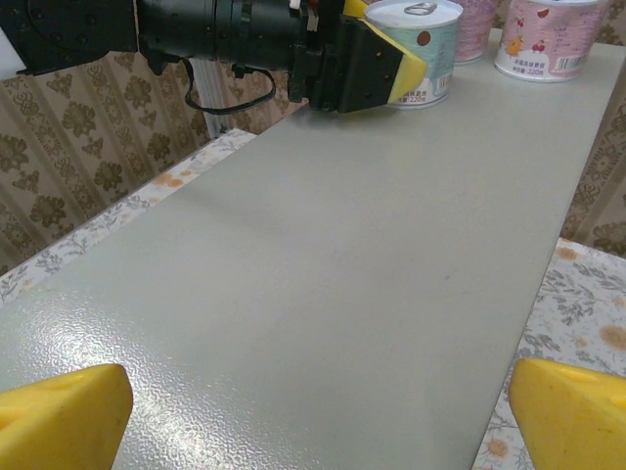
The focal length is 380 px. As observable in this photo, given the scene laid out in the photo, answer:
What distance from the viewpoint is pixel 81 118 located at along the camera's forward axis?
2.494ft

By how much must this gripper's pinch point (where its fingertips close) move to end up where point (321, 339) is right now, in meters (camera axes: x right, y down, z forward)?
(0.001, 0.009, 0.070)

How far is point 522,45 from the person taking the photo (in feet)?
1.040

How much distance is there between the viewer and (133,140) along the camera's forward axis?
2.866 feet

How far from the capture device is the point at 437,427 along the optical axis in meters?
0.135

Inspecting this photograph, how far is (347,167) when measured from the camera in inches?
9.97

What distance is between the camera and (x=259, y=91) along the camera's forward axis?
0.911 m

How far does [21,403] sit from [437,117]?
29.5 centimetres

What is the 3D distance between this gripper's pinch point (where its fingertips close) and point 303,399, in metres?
0.059

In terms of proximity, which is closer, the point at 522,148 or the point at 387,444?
the point at 387,444

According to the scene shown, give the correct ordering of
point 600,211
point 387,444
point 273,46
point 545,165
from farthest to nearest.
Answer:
1. point 600,211
2. point 273,46
3. point 545,165
4. point 387,444

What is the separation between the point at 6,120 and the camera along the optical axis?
658 millimetres

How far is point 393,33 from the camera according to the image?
0.901 ft

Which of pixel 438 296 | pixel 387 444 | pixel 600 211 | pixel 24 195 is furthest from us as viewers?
pixel 24 195

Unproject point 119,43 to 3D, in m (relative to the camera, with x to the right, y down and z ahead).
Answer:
(-0.125, -0.122, 0.242)

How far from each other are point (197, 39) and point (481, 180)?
0.693ft

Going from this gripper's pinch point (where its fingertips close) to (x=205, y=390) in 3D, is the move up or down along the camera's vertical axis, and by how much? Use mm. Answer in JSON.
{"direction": "down", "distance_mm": 26}

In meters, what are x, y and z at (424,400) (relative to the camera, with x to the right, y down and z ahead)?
(0.041, 0.062, 0.142)

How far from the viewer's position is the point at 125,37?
24.1 cm

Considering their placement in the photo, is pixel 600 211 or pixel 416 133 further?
pixel 600 211

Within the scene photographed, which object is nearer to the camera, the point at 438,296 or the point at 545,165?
the point at 438,296

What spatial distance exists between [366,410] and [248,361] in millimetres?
51

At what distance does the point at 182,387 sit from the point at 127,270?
77 millimetres

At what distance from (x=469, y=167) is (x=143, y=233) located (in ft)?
0.672

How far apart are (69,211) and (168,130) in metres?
0.296

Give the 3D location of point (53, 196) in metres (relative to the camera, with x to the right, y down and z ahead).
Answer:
(-0.536, -0.078, 0.771)

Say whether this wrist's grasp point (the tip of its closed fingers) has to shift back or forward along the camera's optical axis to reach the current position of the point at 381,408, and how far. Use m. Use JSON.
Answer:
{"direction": "forward", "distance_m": 0.048}
